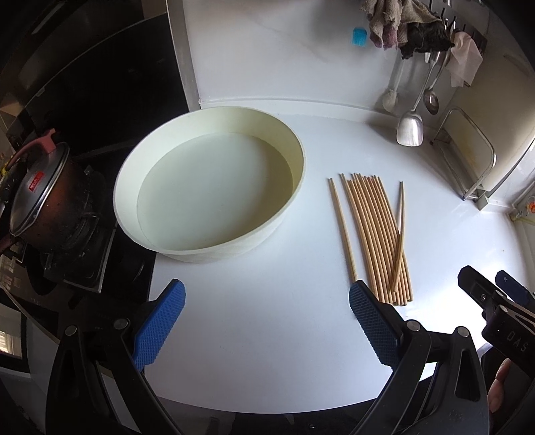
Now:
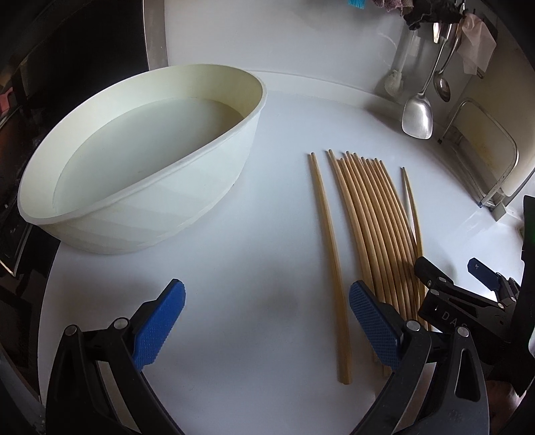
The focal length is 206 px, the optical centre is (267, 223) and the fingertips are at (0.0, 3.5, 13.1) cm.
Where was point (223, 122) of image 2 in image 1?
[268, 159]
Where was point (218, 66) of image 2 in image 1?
[254, 111]
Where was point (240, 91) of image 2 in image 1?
[276, 134]
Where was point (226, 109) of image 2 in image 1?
[265, 145]
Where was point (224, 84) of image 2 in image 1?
[261, 125]
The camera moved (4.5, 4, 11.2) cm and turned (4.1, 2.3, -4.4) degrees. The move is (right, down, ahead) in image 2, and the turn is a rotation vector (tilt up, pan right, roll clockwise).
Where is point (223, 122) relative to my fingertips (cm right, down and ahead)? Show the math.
In image 1: (268, 159)
Lens distortion: too large to triangulate
Depth ≈ 20.9 cm
Right of the camera ≈ -5.0 cm
Down from the camera ≈ -11.4 cm
Offset = (right, down, depth) - fingertips = (-5.0, -11.4, 20.9) - (0.0, 3.5, 13.1) = (-5.0, -14.9, 7.8) cm
Between the fingers? no
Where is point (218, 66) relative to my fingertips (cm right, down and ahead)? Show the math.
In image 1: (254, 111)
Lens distortion: too large to triangulate
Depth ≈ 20.2 cm
Right of the camera ≈ -6.3 cm
Down from the camera ≈ -20.2 cm
Offset = (right, down, depth) - fingertips = (-6.3, -20.2, 20.2) - (0.0, 3.5, 13.1) = (-6.3, -23.7, 7.1) cm
Between the fingers? no
